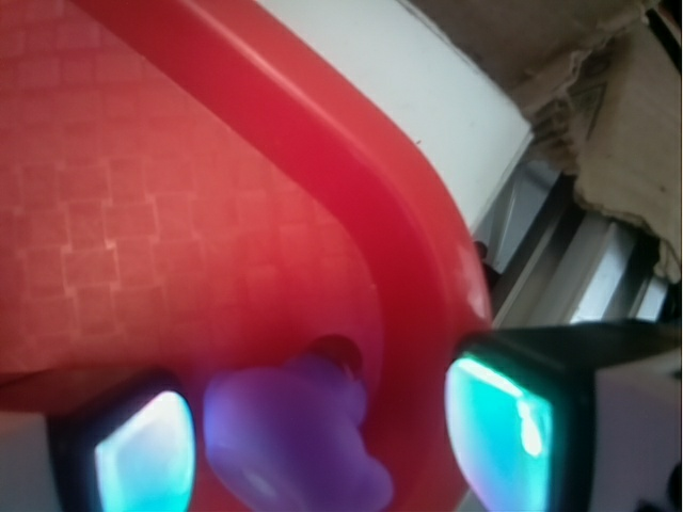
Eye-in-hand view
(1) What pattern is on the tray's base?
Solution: It has a woven, basket-like pattern.
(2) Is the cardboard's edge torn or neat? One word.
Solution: Torn
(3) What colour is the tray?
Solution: The tray is red.
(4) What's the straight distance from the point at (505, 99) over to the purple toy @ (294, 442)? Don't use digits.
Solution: Eleven centimetres
